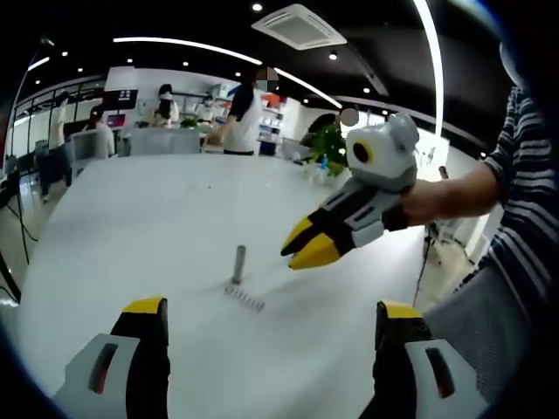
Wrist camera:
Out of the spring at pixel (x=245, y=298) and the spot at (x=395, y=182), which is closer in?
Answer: Should be the spot at (x=395, y=182).
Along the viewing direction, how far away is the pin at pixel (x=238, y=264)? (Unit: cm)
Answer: Approximately 22.0 cm.
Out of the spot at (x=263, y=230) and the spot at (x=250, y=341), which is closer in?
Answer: That would be the spot at (x=250, y=341).
